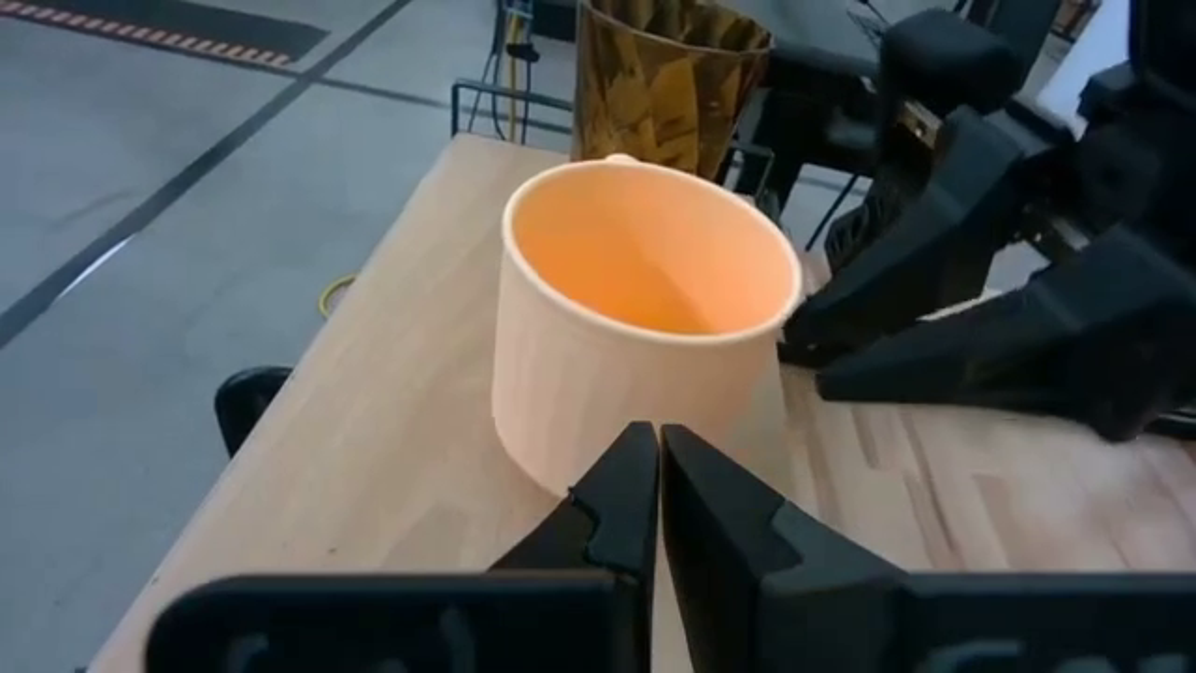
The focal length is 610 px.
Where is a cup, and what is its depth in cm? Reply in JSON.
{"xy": [649, 281], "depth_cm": 21.2}
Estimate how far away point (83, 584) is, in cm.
103.4
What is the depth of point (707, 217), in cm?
20.0
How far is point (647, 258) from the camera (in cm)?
21.0
